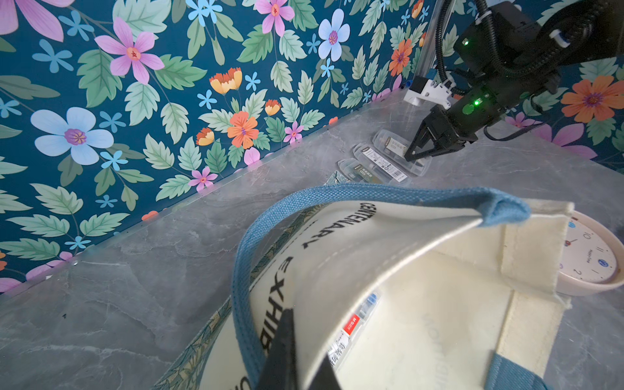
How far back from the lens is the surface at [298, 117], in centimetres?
53.8cm
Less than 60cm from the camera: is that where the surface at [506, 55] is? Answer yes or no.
Yes
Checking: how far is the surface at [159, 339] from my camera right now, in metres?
0.322m
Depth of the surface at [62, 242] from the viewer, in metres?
0.401m
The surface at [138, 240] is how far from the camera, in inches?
16.8in
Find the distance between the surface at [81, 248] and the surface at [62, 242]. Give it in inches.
1.2in
